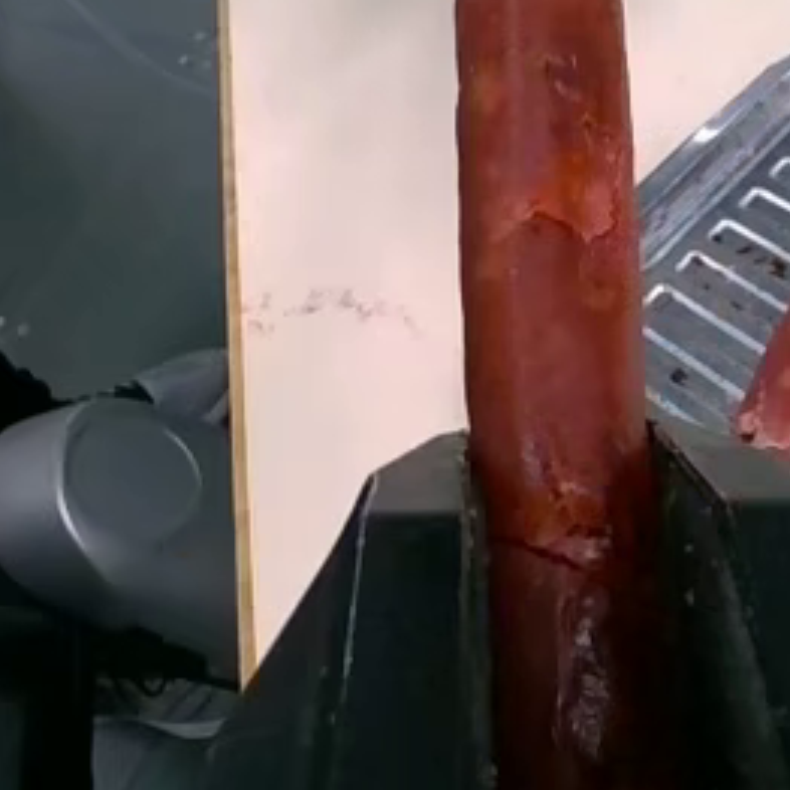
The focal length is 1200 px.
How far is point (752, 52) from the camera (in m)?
0.314
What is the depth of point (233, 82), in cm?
36.0
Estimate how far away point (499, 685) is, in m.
0.083
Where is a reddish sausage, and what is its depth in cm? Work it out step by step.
Position in the image: (547, 221)
Opposite edges: (472, 421), (643, 411)
Apparent size = √((643 − 472)² + (421 − 411)²) = 171 px
True size ≈ 1.3 cm
Distance from the camera = focal length × true size / apparent size = 1200 × 1.3 / 171 = 9.1 cm
